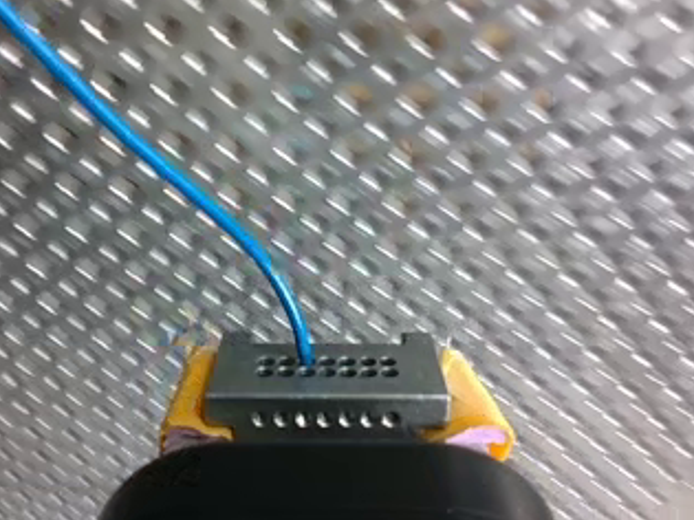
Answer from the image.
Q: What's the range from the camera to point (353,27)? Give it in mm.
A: about 204 mm
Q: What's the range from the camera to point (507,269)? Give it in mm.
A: about 259 mm
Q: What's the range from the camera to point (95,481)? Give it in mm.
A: about 358 mm
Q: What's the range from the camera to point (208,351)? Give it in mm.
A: about 132 mm
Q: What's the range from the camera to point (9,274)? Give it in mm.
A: about 268 mm
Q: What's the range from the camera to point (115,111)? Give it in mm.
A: about 222 mm
